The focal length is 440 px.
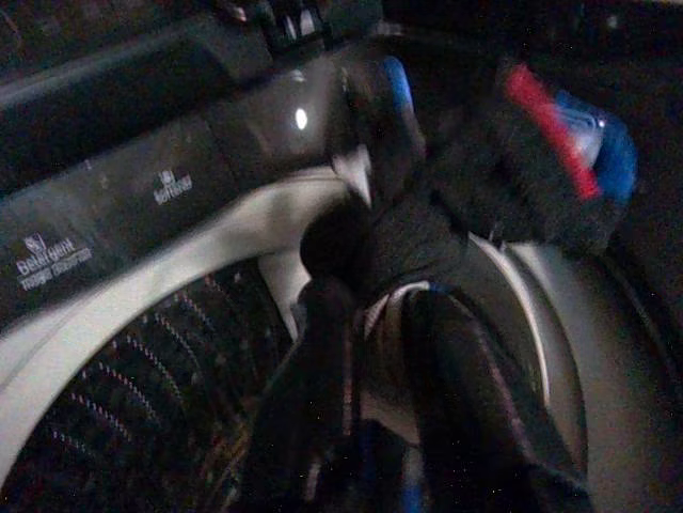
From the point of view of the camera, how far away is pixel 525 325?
303mm

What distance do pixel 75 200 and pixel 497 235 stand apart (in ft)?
0.897

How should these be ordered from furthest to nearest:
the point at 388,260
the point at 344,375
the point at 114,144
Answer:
the point at 114,144 → the point at 388,260 → the point at 344,375

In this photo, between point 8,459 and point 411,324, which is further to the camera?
point 8,459

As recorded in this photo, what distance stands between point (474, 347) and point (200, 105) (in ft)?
0.923

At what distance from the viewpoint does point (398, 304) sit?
3.88 inches

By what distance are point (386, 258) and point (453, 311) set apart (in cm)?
2.6

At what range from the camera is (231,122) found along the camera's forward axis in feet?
1.025

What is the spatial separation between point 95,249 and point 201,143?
0.105m

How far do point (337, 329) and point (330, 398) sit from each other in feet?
0.053

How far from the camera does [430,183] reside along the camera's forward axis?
0.365 feet

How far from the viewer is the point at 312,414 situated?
6.3 cm

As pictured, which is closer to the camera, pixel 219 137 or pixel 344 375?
pixel 344 375

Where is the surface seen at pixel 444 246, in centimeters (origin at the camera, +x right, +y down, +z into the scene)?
(2.4, -0.2, 10.5)

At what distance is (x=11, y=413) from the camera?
30.2 cm

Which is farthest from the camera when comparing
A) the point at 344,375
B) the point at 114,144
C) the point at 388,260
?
the point at 114,144

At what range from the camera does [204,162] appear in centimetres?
31.8

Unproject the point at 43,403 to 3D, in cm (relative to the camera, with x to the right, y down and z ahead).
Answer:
(-22.2, 10.8, 31.6)

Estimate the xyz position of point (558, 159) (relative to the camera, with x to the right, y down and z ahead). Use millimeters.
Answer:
(55, -25, 110)

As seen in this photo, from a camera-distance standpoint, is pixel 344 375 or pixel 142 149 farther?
pixel 142 149

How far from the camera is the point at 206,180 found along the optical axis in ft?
1.072

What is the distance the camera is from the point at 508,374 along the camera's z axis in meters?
0.067

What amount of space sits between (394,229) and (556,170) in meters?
0.045
